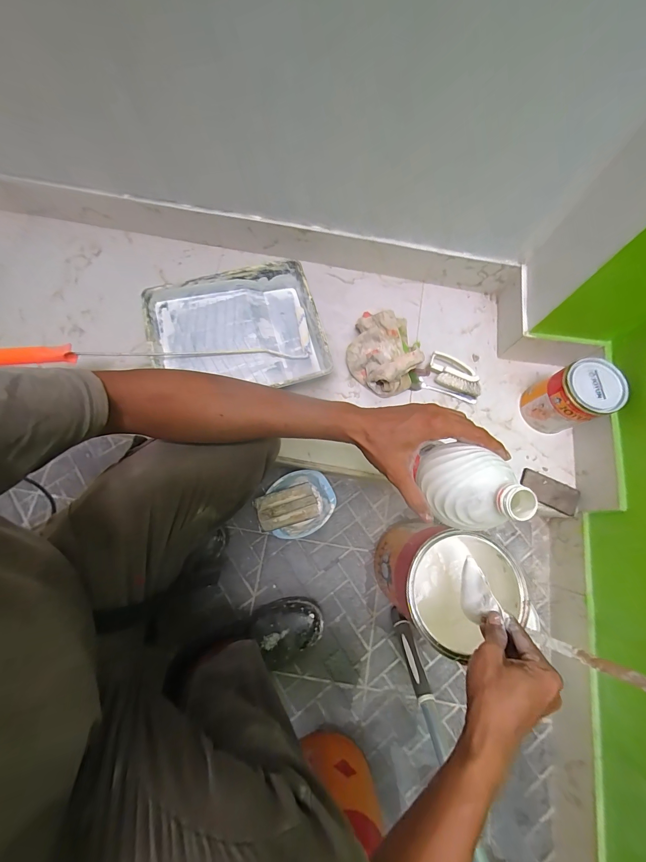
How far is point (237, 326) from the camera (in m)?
0.638
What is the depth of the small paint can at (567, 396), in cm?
62.6
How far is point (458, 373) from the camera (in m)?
0.665
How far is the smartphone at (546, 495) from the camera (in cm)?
63.4
